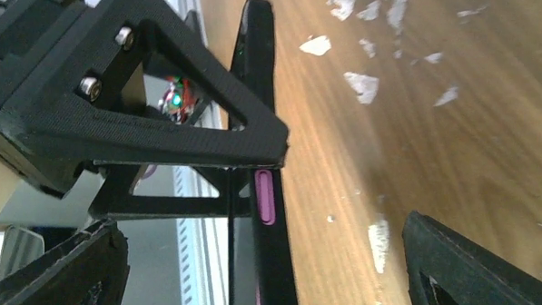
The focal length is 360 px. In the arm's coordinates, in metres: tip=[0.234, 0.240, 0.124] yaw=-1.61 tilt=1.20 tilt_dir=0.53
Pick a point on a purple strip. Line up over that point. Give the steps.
Purple strip: at (263, 177)
Where the gripper would land: (474, 252)
Gap right in the picture ≈ -0.018 m
Gap up in the picture ≈ 0.022 m
Picture right, in the arm's axes = (cos(yaw), sin(yaw)) = (cos(-1.61), sin(-1.61)) = (-0.039, -0.999)
Picture up, in the arm's axes = (-sin(yaw), cos(yaw)) = (0.999, -0.039)
Move = gap right × picture right + gap up × picture up = -0.018 × (-0.039, -0.999) + 0.022 × (0.999, -0.039) = (0.023, 0.017) m
Target = tip + move = (0.234, 0.240) + (0.023, 0.017) = (0.257, 0.257) m
Distance to move = √(0.023² + 0.017²) = 0.029 m
Lined up before moving (within 0.02 m)? 0.029 ≥ 0.02, so no
